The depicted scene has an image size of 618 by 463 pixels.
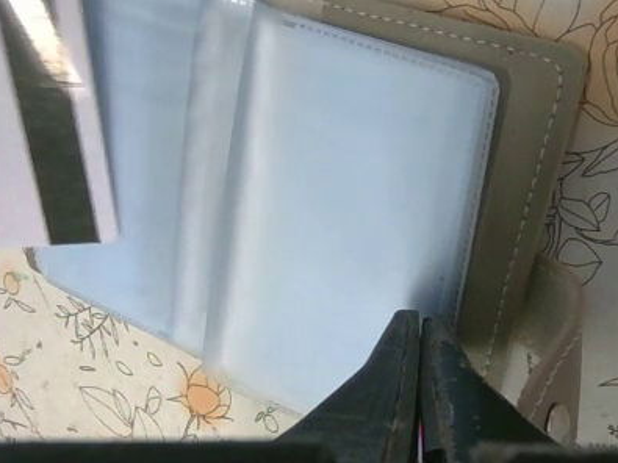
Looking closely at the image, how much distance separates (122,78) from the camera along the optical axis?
0.19 m

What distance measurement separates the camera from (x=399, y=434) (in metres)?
0.08

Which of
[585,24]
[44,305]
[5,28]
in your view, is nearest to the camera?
[585,24]

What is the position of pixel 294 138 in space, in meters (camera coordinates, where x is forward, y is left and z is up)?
(0.160, 0.002, 0.021)

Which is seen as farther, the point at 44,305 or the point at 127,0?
the point at 44,305

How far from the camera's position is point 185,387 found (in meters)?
0.21

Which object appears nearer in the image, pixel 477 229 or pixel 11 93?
pixel 477 229

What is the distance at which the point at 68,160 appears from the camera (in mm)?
189

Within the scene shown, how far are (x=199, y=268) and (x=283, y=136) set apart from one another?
0.154ft

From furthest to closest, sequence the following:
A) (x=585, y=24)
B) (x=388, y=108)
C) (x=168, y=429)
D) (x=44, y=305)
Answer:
(x=44, y=305) > (x=168, y=429) > (x=388, y=108) > (x=585, y=24)

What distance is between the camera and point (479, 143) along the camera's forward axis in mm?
134

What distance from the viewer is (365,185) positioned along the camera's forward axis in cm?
15.2

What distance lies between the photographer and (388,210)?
15.0 centimetres

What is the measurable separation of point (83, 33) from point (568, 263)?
127 mm

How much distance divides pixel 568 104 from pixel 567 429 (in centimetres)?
6.8

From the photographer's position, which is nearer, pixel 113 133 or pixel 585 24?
pixel 585 24

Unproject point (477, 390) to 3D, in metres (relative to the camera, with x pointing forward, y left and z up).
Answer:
(0.095, -0.025, -0.023)

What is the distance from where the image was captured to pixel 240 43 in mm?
163

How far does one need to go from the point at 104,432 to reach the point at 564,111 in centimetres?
18.8

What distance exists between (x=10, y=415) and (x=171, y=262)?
0.12m

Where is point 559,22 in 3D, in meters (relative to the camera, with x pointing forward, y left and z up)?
(0.124, -0.048, 0.040)

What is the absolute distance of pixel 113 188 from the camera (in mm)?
199
